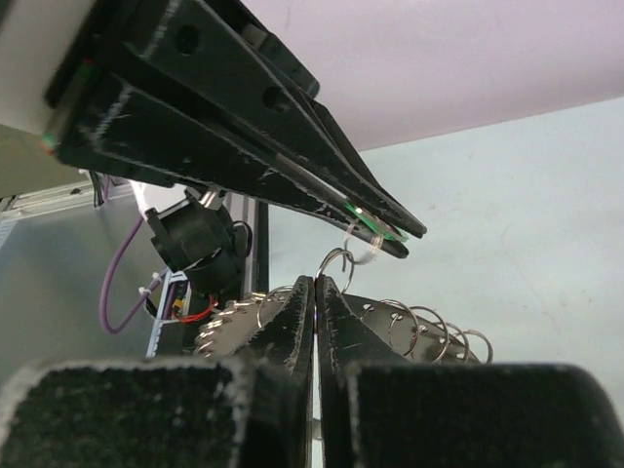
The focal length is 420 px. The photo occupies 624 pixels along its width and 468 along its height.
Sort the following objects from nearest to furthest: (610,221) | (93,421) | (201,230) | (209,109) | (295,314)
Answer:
(93,421) < (295,314) < (209,109) < (201,230) < (610,221)

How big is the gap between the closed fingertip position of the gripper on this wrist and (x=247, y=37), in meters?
0.098

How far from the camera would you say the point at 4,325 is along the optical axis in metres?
0.605

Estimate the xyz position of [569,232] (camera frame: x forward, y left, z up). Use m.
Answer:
(0.514, -0.321, 0.002)

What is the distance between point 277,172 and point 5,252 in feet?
2.605

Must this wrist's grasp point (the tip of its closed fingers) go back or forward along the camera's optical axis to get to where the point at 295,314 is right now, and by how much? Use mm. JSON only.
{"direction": "back", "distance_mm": 46}

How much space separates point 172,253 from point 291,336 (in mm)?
387

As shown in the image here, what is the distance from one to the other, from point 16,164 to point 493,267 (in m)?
0.915

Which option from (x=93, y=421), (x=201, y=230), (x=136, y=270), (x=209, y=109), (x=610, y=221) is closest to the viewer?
(x=93, y=421)

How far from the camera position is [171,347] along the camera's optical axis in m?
0.509

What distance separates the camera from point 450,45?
0.677 m

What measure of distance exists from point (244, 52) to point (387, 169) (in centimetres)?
57.2

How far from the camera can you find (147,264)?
0.632m

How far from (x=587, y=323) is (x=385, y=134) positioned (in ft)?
1.567

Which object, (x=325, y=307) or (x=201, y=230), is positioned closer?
(x=325, y=307)

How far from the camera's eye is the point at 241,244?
584 millimetres

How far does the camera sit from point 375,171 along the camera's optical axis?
0.679m

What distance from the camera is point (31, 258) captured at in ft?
2.312

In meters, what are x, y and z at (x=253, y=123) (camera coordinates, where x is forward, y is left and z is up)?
(0.134, 0.018, 0.035)

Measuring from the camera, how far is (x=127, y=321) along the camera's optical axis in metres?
0.526

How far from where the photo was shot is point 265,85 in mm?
130

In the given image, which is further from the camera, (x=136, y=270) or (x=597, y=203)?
(x=136, y=270)

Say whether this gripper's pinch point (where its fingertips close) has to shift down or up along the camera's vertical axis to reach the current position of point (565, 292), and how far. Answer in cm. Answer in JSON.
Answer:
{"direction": "down", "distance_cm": 4.8}

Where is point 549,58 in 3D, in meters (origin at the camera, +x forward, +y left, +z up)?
(0.701, -0.403, 0.297)

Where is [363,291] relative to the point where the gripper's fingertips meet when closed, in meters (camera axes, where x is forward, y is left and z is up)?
(0.368, -0.061, -0.053)

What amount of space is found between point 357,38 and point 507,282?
43.5cm

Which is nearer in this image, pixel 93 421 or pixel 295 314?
pixel 93 421
